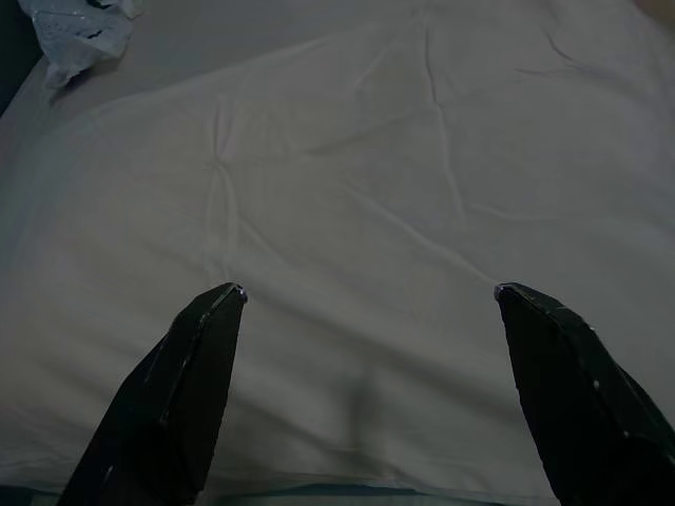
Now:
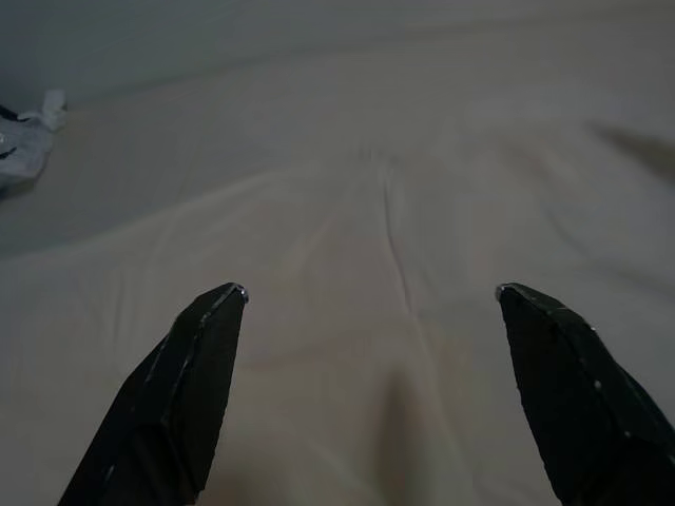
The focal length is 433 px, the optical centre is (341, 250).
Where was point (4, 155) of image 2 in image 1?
[92, 36]
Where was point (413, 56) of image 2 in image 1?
out of view
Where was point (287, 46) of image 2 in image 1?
out of view
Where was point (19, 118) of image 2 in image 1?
[102, 5]
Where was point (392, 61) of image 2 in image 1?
out of view
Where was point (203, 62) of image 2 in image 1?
out of view
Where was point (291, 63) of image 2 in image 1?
out of view
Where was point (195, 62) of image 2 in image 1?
out of view
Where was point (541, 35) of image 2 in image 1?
out of view
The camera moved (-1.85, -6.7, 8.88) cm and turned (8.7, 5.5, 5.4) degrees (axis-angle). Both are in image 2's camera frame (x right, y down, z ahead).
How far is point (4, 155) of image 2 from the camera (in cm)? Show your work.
Same point in image 1: (92, 36)
Lens distortion: small
With the camera's turn undone = (92, 36) rotated by (-8.7, -5.5, -5.4) degrees = (34, 128)
Shift in x = 34 - 4 = 30 px
Pixels from centre = 34 - 341 = -307 px
Depth = (focal length * move right - pixels from centre * move ahead) / shift = (433 * (-1.85) - (-307) * 8.88) / 30 = (-801.05 - (-2726.16)) / 30 = 1925.11 / 30 = 64.2 cm
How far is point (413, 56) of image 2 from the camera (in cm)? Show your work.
Same point in image 1: out of view, so can't triangulate
Depth by eye ~ 81.1 cm
